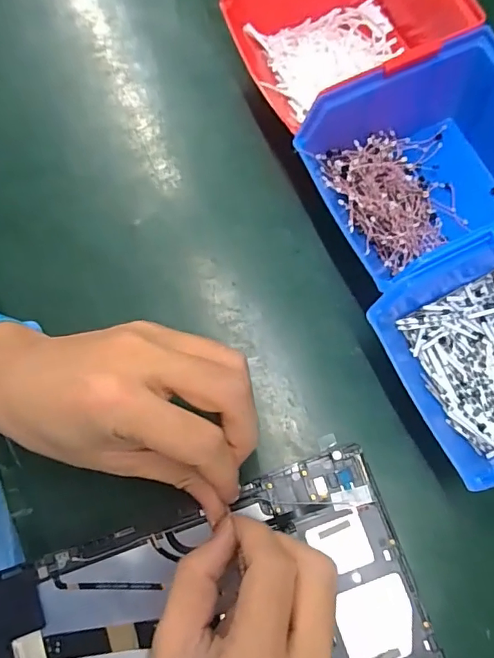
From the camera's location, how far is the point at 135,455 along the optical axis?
0.754 ft

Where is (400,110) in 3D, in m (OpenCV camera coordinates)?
(0.104, -0.139, 0.343)

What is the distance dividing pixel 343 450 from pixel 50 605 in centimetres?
18.4

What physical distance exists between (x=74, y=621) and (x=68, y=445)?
4.44 inches

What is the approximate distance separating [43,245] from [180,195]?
0.10m

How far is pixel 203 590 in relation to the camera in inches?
7.97

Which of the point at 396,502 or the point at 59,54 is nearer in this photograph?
the point at 396,502

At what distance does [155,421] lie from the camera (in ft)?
0.66

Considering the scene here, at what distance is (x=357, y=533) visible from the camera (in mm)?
257

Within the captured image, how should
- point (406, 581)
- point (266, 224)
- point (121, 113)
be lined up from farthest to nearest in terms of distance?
point (121, 113) → point (266, 224) → point (406, 581)

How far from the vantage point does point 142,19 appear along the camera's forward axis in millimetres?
426

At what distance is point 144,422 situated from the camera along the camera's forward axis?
200 mm

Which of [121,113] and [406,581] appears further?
[121,113]

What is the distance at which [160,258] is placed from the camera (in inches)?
13.95

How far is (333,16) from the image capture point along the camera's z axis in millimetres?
407

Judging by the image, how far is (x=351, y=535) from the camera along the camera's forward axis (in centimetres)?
25.6

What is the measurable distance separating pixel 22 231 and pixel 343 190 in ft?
0.74

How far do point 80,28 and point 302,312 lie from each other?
0.29m

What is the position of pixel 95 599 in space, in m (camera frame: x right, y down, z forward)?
(-0.083, 0.152, 0.253)

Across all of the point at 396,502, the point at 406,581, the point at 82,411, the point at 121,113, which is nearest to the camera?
the point at 82,411

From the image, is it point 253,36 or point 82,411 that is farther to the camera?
point 253,36

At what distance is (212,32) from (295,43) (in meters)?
0.07

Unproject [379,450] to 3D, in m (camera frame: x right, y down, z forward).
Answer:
(0.086, 0.082, 0.298)
